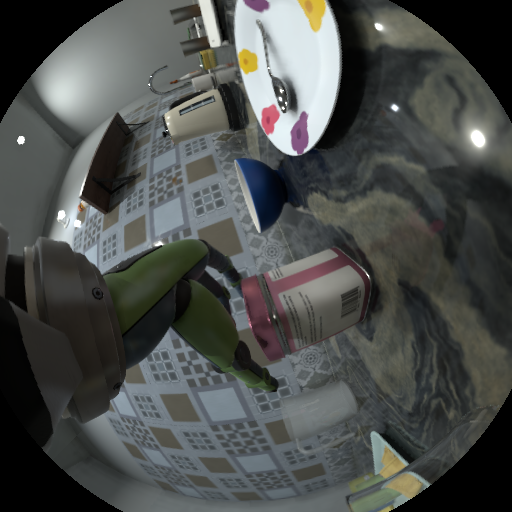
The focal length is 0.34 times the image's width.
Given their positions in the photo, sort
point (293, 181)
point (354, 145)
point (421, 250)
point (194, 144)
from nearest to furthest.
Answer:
point (421, 250) < point (354, 145) < point (293, 181) < point (194, 144)

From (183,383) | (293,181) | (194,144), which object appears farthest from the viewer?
(194,144)

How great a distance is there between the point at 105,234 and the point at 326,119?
31.31 inches

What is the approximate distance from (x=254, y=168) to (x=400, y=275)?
0.239 metres

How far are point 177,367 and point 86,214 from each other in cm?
86.3

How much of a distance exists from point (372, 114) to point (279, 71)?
0.131 metres

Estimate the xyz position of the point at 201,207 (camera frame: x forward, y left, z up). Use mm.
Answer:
(502, 167, 149)

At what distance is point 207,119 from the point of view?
1.241ft

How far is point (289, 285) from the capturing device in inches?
6.05

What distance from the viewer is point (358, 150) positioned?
0.302 ft

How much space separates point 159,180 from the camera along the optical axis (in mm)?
555

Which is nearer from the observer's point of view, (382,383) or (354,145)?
(354,145)

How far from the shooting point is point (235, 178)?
1.707 feet

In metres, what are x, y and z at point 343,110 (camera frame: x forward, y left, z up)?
(0.082, -0.062, 0.104)

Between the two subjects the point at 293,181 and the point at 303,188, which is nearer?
the point at 303,188

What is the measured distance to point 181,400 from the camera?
0.355 metres

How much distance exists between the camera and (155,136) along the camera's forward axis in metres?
0.656

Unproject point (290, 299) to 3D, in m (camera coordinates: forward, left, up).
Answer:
(0.139, -0.029, -0.036)

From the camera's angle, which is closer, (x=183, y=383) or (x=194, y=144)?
(x=183, y=383)

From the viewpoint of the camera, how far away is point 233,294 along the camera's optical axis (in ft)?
1.408

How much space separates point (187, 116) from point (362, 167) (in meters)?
0.504

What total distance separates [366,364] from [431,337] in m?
0.143

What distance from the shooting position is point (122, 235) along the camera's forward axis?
50.8cm
